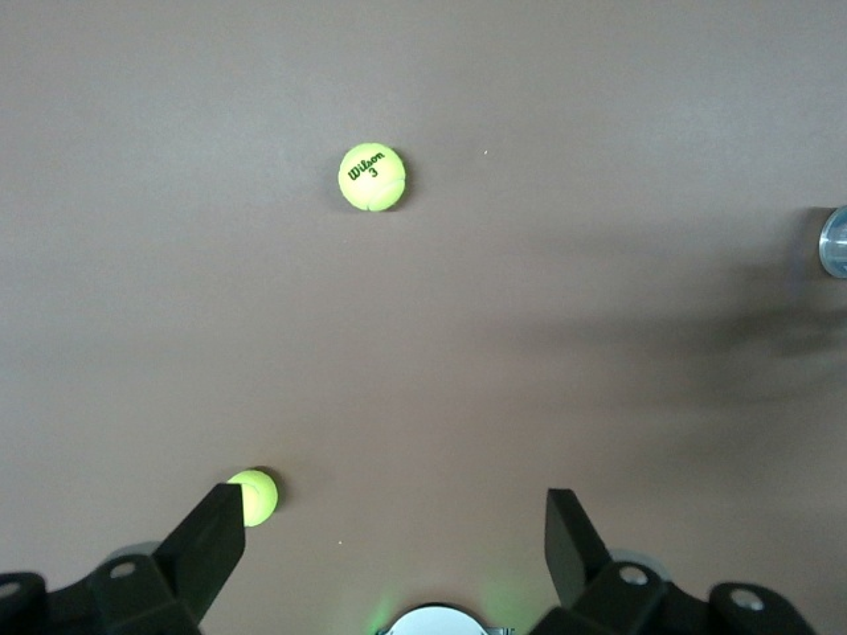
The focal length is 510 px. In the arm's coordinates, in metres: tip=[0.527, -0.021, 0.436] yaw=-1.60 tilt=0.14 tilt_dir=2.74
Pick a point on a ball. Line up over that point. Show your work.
Ball: at (372, 175)
Spot straight below the gripper: (438, 293)
Error right in the picture ~ -0.063 m
Error up in the picture ~ 0.130 m
Picture right, in the arm's axes = (cos(yaw), sin(yaw)) = (cos(-1.60), sin(-1.60)) = (-0.029, -1.000)
Picture up, in the arm's axes = (-sin(yaw), cos(yaw)) = (1.000, -0.029)
Move = error right * picture right + error up * picture up = -0.063 * (-0.029, -1.000) + 0.130 * (1.000, -0.029) = (0.132, 0.059) m
New position = tip + move = (0.527, -0.021) + (0.132, 0.059) = (0.659, 0.038) m
Distance to move = sqrt(0.132**2 + 0.059**2) = 0.145 m
Lined up already (within 0.02 m)? 0.145 >= 0.02, so no
